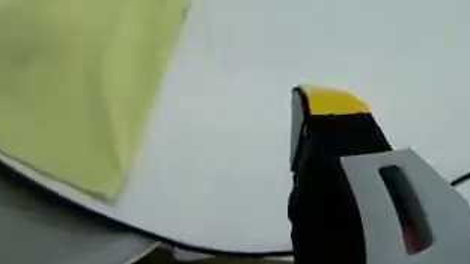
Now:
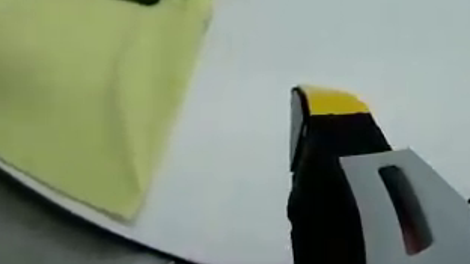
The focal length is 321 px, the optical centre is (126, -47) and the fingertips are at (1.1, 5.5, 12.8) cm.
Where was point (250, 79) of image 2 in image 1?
[231, 67]
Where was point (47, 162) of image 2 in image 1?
[34, 146]
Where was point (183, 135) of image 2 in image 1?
[163, 118]
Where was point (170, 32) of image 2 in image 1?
[151, 21]
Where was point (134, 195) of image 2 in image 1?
[116, 175]
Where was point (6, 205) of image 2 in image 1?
out of view
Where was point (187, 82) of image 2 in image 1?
[165, 70]
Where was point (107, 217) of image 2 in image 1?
[90, 197]
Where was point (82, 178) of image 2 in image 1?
[66, 160]
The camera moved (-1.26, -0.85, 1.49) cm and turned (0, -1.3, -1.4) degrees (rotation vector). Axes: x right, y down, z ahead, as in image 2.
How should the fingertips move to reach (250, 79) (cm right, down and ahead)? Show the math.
Match in image 1: (231, 67)
Lens distortion: too large to triangulate
Depth by eye ≈ 24.1 cm
Right of the camera ≈ 10.5 cm
Down from the camera ≈ 10.6 cm
From the fingertips = (right, down, depth) − fingertips = (10.5, 10.6, 24.1) − (1.1, 5.5, 12.8) = (9.4, 5.1, 11.3) cm
Between the fingers? no
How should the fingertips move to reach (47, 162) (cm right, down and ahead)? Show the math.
Match in image 1: (34, 146)
Lens distortion: too large to triangulate
Depth by eye ≈ 22.8 cm
Right of the camera ≈ -6.8 cm
Down from the camera ≈ 18.0 cm
From the fingertips = (right, down, depth) − fingertips = (-6.8, 18.0, 22.8) − (1.1, 5.5, 12.8) = (-7.9, 12.5, 10.0) cm
Between the fingers? no
